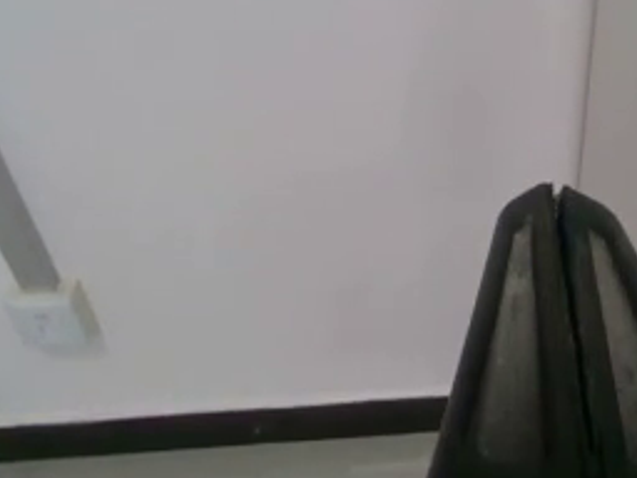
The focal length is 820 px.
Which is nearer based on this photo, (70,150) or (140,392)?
(70,150)

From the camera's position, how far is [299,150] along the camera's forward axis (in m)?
0.869

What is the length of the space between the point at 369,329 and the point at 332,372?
0.090m

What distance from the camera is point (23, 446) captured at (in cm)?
118.0

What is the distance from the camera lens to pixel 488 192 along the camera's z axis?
88.5 centimetres

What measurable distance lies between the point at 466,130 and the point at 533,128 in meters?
0.071

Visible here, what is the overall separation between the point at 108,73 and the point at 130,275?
10.07 inches

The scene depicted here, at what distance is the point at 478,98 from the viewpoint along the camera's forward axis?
0.816 meters

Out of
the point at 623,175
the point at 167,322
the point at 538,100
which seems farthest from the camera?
the point at 167,322

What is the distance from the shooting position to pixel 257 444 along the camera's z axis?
3.837 ft

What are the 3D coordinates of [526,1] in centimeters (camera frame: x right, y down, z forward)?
(19.5, -22.6, 74.9)

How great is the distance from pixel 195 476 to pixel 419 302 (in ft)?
1.330

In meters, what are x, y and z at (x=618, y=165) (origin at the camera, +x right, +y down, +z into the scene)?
(0.263, -0.066, 0.686)

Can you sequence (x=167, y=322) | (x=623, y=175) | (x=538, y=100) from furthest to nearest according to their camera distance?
(x=167, y=322) → (x=538, y=100) → (x=623, y=175)

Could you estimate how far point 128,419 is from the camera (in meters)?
1.142

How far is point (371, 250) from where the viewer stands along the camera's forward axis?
95.0cm

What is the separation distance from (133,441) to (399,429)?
35.8cm

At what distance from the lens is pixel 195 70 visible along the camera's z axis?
82.1 cm

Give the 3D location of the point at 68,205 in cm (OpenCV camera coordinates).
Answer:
(-25.6, -3.5, 92.9)

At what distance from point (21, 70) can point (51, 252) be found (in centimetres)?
22.2

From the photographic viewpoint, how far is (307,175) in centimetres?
88.9

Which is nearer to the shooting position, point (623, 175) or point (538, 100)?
point (623, 175)
